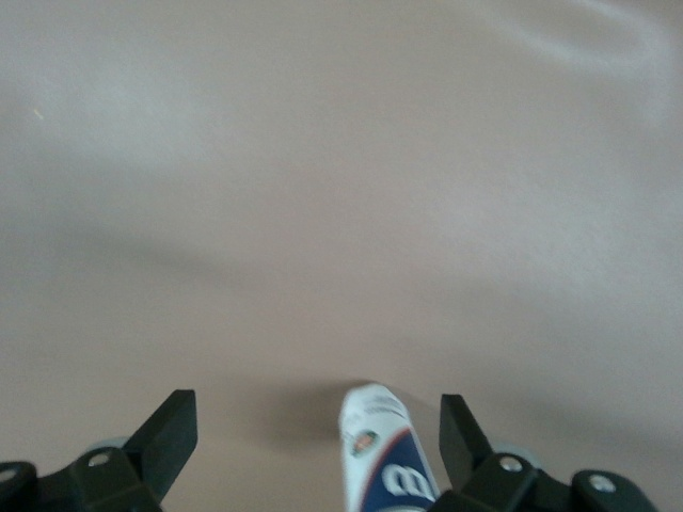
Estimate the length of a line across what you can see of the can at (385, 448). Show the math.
True size: about 7.2 cm
Endpoints: (342, 451), (421, 446)
Size in the image = sqrt((421 - 342)^2 + (451 - 446)^2) = 79 px
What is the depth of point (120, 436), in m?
0.469
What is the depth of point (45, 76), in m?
0.414
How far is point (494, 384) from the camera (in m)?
0.482
